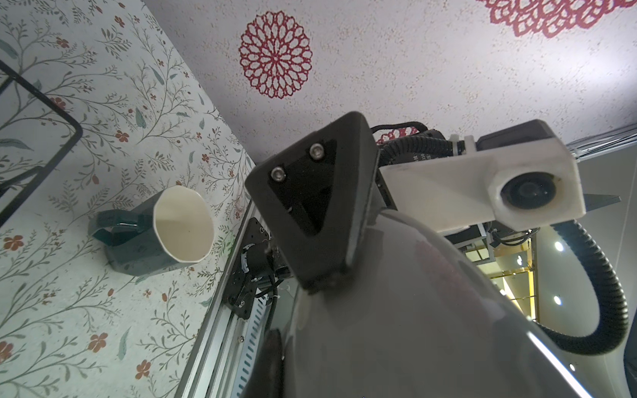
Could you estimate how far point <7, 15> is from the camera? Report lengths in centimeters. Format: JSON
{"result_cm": 25.8}
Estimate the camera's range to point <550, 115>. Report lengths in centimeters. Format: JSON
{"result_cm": 64.2}
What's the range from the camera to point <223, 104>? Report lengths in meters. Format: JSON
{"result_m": 0.646}
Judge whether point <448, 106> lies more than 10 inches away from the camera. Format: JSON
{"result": true}
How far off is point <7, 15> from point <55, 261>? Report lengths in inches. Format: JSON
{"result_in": 10.8}
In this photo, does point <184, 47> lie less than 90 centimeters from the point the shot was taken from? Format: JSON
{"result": true}
